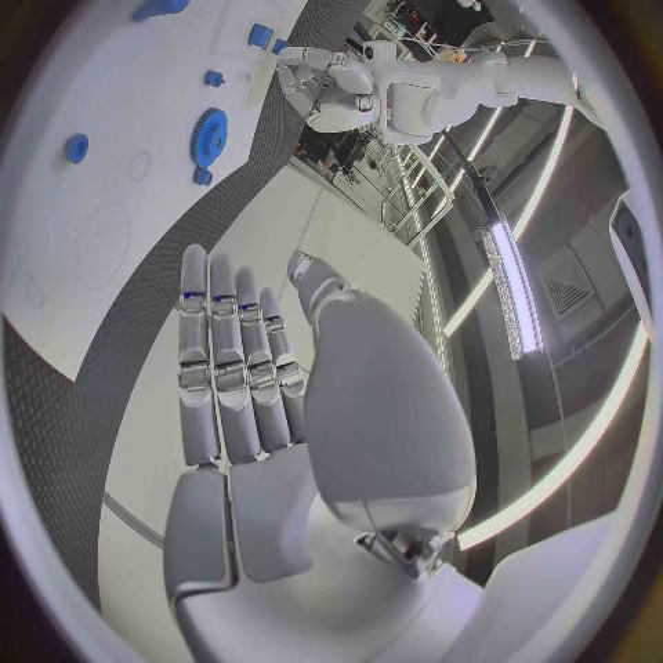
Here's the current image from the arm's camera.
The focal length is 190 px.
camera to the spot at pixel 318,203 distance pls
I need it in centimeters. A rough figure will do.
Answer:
Approximately 123 cm.
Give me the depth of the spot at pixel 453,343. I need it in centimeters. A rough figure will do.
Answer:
Approximately 221 cm.
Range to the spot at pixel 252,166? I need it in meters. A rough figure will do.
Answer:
Approximately 0.35 m.
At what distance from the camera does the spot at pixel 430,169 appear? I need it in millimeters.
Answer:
Approximately 1070 mm.
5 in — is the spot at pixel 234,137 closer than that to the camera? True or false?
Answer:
False.
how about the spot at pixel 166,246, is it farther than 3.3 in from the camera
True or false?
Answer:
True.
